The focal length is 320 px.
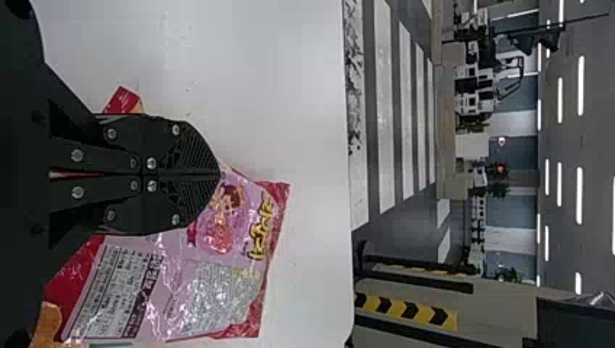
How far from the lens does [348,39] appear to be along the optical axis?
2519mm

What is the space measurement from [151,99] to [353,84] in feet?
8.09

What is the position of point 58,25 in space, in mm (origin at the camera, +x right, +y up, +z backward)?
(-179, 104, -221)

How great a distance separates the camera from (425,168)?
5283 mm

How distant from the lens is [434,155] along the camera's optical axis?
6.06 m

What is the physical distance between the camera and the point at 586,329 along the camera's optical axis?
1206mm

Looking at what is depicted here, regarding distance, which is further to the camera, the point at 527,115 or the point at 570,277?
the point at 527,115

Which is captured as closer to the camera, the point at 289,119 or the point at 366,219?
the point at 289,119

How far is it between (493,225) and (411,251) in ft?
34.44

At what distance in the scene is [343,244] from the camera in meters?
0.62

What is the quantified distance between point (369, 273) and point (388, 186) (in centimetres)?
131.4

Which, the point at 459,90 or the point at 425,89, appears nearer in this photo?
the point at 425,89

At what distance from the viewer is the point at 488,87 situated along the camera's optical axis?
8465 millimetres

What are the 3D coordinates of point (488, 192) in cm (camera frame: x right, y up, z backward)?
(725.2, -80.5, -1294.5)

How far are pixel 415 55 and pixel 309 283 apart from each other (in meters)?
4.79

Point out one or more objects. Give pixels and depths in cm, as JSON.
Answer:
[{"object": "bag", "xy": [240, 225], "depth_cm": 31.0}]

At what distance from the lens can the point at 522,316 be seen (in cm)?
207.8

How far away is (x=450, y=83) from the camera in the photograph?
7.02m
